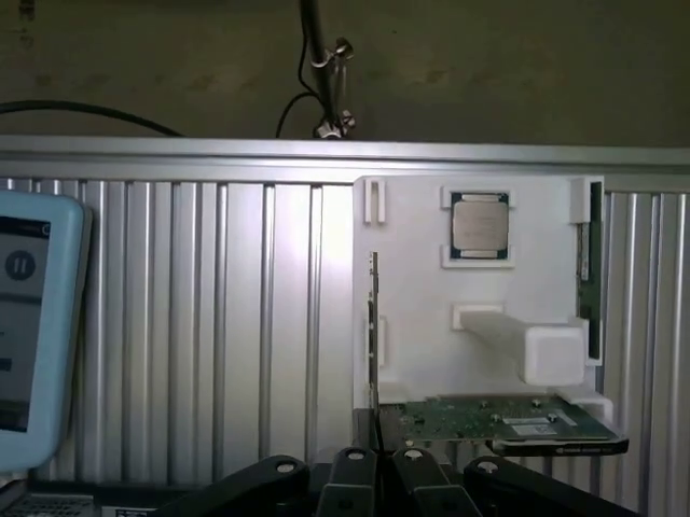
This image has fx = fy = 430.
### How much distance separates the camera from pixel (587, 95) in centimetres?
119.9 cm

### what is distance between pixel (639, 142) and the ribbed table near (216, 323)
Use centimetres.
132.3 cm

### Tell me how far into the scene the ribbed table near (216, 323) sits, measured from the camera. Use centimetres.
35.5 cm

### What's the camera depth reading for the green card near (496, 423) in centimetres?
28.7 cm

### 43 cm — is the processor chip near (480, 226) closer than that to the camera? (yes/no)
Yes

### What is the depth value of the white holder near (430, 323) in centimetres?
34.5 cm

